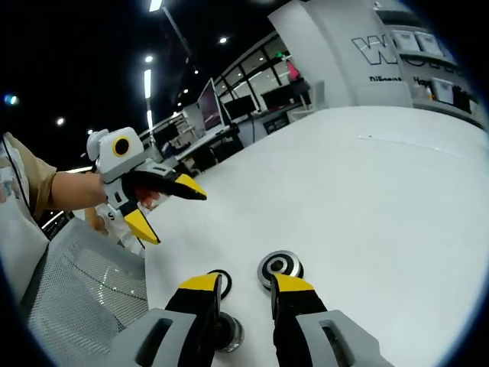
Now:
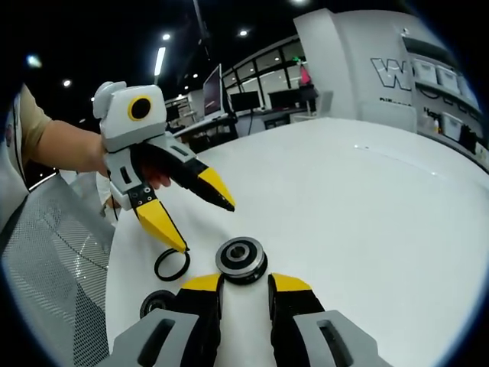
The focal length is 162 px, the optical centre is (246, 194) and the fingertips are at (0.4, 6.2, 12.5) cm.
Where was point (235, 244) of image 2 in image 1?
[274, 258]
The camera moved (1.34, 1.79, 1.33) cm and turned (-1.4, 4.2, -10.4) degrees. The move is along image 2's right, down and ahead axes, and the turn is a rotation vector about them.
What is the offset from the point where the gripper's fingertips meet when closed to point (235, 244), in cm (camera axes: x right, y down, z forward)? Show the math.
Same point in image 1: (274, 258)
Lens distortion: too large to triangulate
Estimated depth: about 13.7 cm
Right of the camera: about -0.9 cm
Down from the camera: about 4.4 cm
From the fingertips = (right, down, depth) - fingertips = (-0.9, 4.4, 13.7) - (0.4, 6.2, 12.5) = (-1.3, -1.8, 1.2) cm
Between the fingers? no
